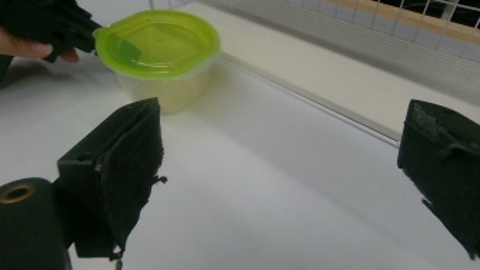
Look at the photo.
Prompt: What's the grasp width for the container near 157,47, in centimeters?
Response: 10.0cm

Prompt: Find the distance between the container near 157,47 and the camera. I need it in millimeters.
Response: 316mm

